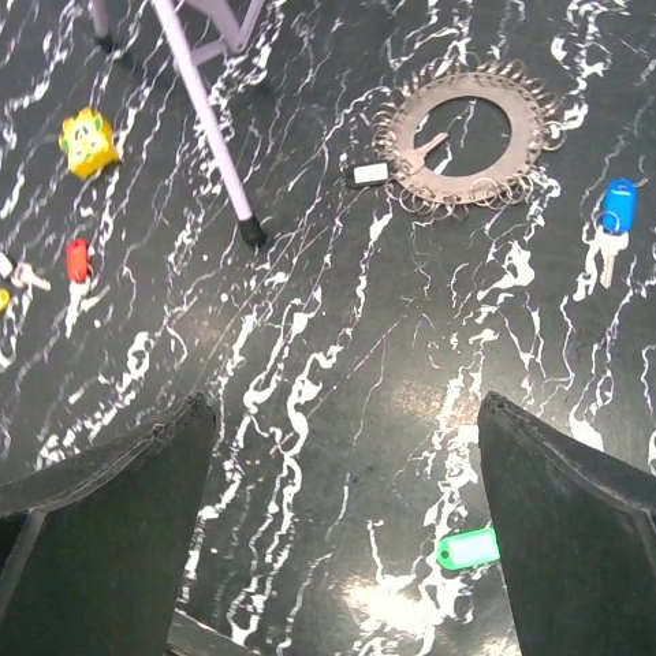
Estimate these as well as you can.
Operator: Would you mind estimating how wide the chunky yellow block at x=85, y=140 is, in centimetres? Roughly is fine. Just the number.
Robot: 5
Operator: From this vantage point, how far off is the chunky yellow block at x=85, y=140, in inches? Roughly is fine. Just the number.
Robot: 23
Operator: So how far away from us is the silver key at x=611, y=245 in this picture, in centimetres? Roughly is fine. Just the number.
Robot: 42
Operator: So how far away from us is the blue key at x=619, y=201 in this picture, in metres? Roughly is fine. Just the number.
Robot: 0.43
